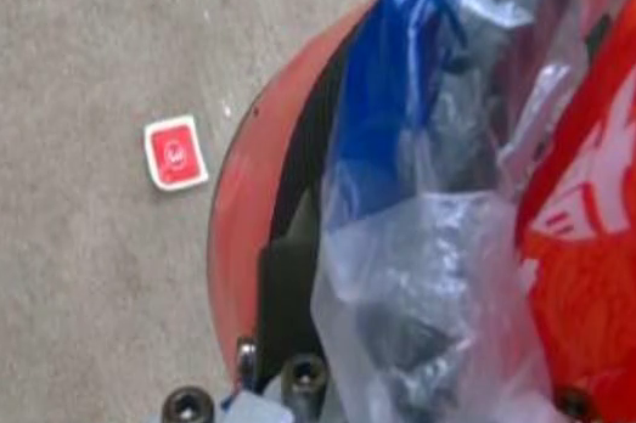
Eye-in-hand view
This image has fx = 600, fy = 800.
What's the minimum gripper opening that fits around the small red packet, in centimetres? Approx. 4.8 cm
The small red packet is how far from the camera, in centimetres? Approx. 52.7 cm
